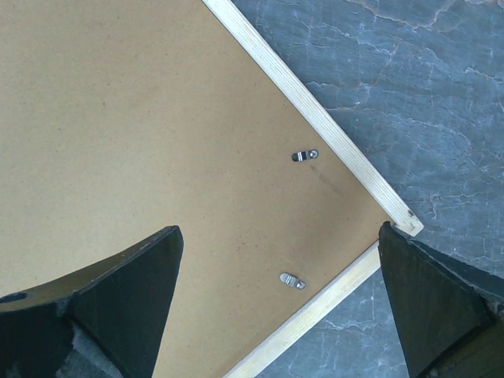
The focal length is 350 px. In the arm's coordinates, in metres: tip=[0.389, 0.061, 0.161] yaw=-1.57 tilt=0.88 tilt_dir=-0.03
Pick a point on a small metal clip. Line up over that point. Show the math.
Small metal clip: pixel (288, 278)
Spot straight below the gripper: (274, 212)
Gap right in the picture ≈ 0.011 m
Gap up in the picture ≈ -0.055 m
Picture right, in the arm's axes = (cos(yaw), sin(yaw)) = (cos(-1.57), sin(-1.57)) = (0.001, -1.000)
Picture up, in the arm's axes = (-sin(yaw), cos(yaw)) = (1.000, 0.001)
Move = gap right × picture right + gap up × picture up = 0.011 × (0.001, -1.000) + (-0.055) × (1.000, 0.001) = (-0.055, -0.011) m
Target = tip + move = (0.389, 0.061) + (-0.055, -0.011) = (0.334, 0.050) m
Length of the move = √((-0.055)² + (-0.011)²) = 0.056 m
Already lined up (within 0.02 m)? 0.056 ≥ 0.02, so no
